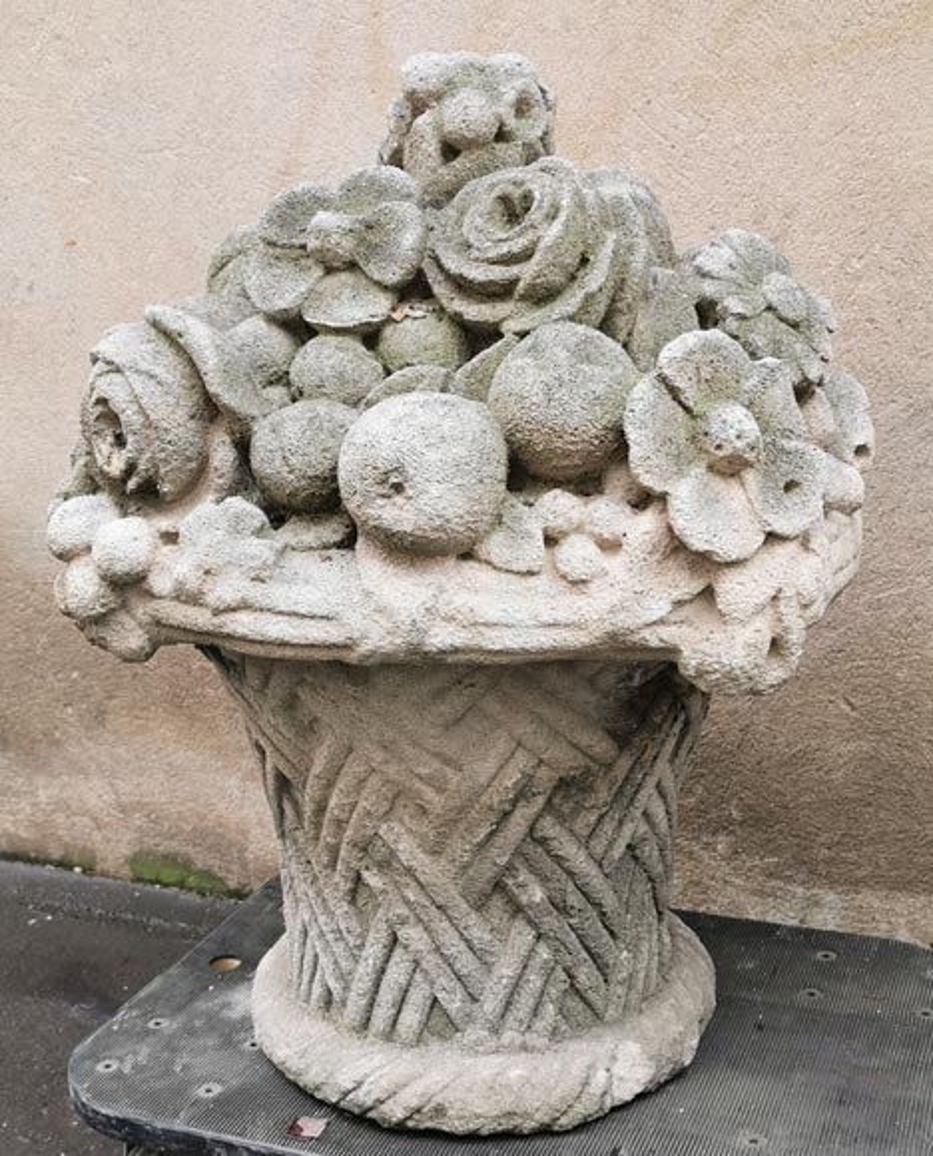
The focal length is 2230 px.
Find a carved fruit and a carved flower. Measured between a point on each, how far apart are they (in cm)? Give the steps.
Carved fruit: at (425, 473), depth ≈ 108.5 cm
Carved flower: at (724, 447), depth ≈ 109.0 cm
Offset in the image plane ≈ 14.7 cm
Depth offset = 109.0 − 108.5 = 0.5 cm
Straight-line distance = √(offset in the image plane² + depth offset²) = √(14.7² + 0.5²) = 14.7 cm
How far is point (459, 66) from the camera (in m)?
1.25
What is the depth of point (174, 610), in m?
1.15
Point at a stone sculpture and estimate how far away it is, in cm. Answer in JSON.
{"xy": [471, 588], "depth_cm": 110.3}
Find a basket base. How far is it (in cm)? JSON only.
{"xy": [489, 1075], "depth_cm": 120.9}
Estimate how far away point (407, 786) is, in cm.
119.0
